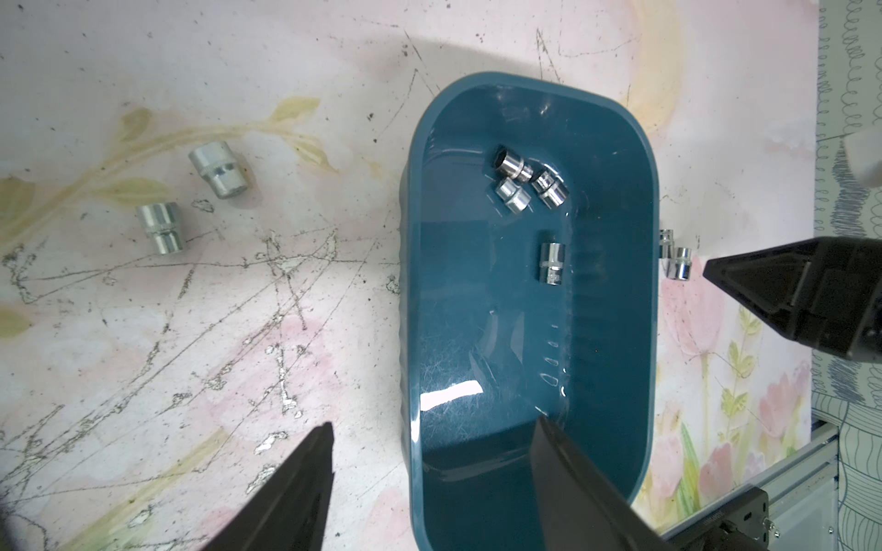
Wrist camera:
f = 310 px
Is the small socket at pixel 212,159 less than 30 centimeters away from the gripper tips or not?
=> Yes
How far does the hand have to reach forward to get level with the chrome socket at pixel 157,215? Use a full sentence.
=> For the fingertips to be even with the chrome socket at pixel 157,215, the arm must advance 7.9 centimeters.
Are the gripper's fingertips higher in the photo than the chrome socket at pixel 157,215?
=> No.
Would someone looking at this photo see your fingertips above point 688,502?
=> Yes.
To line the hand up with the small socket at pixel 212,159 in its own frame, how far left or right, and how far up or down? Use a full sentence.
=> It's 10.8 centimeters left and 6.4 centimeters up in the gripper's frame.
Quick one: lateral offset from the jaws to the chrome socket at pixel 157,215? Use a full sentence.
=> Measured left/right from the fingertips, the chrome socket at pixel 157,215 sits 13.1 centimeters left.
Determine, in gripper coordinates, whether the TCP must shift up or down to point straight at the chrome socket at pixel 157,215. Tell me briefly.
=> It's up.
